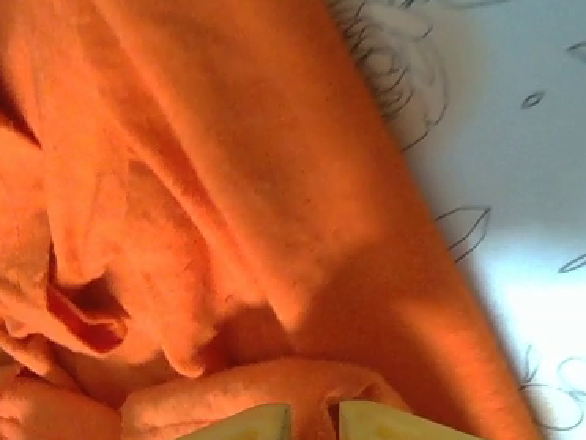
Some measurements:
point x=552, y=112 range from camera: 8.3cm
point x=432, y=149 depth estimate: 9.6cm
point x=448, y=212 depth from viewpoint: 10.1cm
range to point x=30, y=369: 22.1cm
